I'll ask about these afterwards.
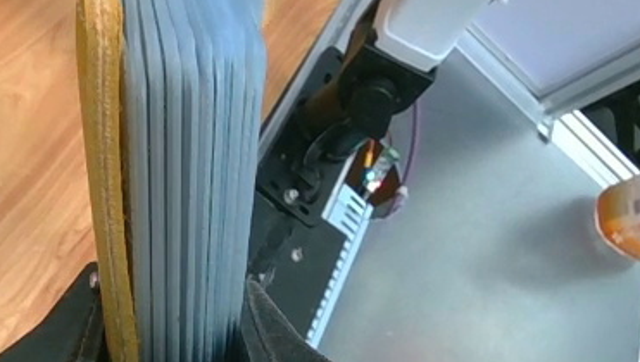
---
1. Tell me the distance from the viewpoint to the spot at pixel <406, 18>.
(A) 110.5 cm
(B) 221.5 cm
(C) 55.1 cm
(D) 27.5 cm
(C) 55.1 cm
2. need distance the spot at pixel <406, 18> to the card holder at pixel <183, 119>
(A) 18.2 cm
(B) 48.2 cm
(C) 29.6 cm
(B) 48.2 cm
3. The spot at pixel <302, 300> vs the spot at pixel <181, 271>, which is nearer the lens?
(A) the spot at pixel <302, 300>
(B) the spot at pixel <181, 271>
(B) the spot at pixel <181, 271>
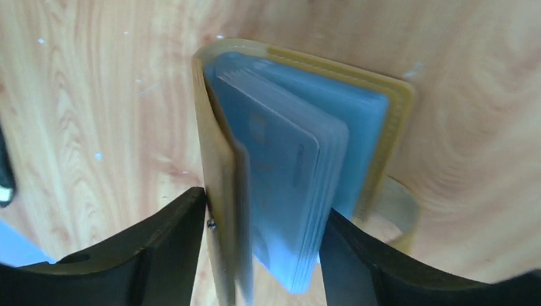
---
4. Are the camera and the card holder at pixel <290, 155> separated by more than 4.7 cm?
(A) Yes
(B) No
(A) Yes
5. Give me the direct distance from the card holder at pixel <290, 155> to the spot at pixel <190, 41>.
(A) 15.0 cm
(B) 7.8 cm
(B) 7.8 cm
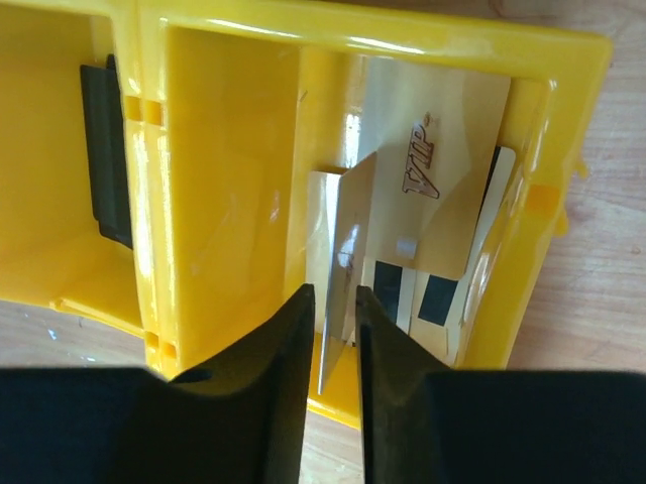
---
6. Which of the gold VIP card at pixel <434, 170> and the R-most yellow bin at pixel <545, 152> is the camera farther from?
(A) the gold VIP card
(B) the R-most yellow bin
(A) the gold VIP card
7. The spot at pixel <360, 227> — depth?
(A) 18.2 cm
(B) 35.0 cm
(A) 18.2 cm
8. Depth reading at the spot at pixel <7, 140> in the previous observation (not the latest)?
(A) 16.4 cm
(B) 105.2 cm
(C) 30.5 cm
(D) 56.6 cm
(C) 30.5 cm
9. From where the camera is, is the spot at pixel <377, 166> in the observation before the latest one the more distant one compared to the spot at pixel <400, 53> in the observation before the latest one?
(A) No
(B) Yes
(B) Yes
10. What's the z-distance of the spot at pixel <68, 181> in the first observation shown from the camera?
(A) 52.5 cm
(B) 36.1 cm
(A) 52.5 cm
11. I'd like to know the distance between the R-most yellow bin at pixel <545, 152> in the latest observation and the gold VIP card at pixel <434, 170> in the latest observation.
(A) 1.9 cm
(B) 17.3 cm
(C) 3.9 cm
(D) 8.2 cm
(D) 8.2 cm
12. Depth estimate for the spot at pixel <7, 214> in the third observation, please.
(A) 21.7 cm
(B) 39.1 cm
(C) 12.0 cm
(A) 21.7 cm
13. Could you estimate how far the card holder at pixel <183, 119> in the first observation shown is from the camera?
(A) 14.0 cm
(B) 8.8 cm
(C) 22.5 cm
(B) 8.8 cm
